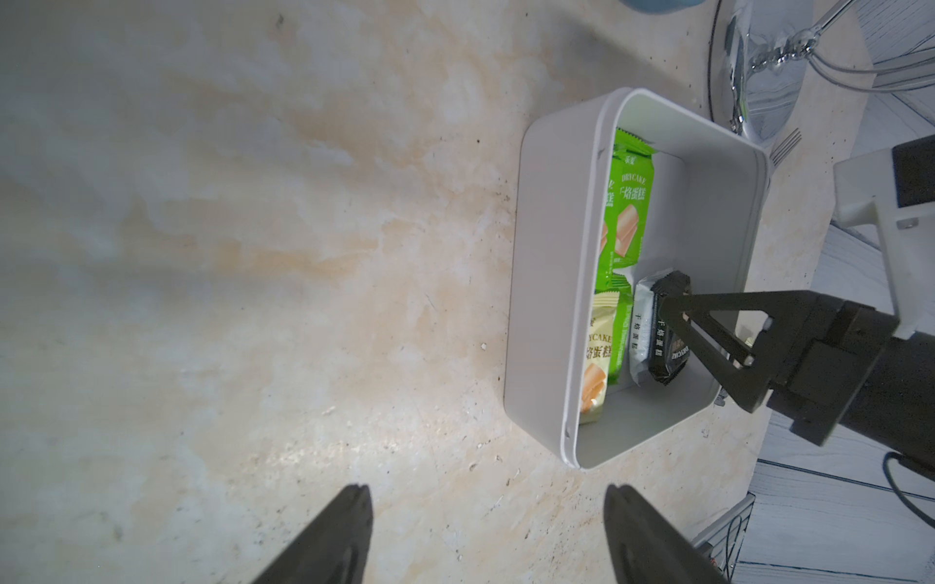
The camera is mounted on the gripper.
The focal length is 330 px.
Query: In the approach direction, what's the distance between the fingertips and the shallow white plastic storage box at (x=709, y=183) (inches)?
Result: About 7.7 inches.
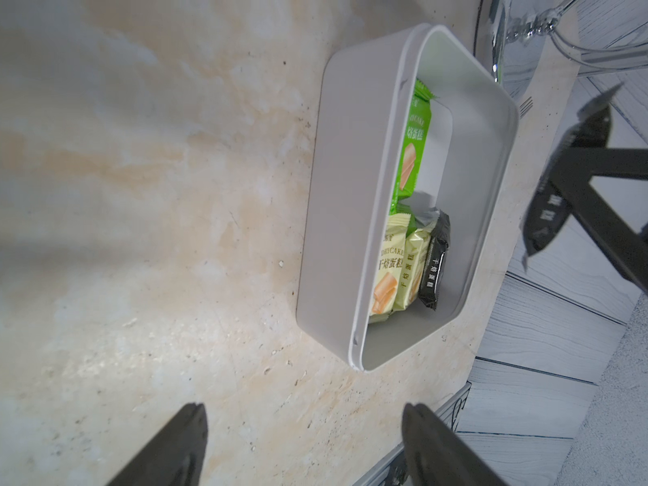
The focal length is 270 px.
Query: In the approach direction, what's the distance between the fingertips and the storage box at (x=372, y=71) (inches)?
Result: About 3.7 inches.
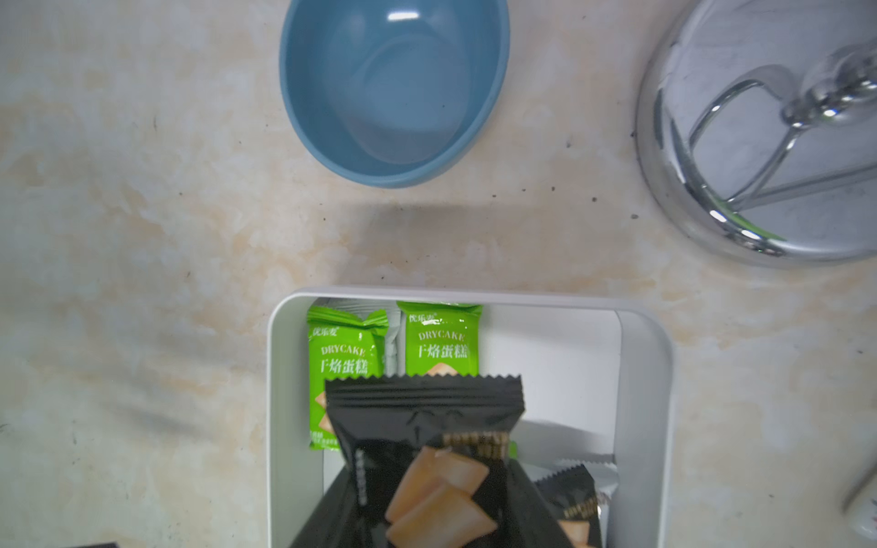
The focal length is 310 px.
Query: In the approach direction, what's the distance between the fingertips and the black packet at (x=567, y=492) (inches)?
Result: About 1.3 inches.
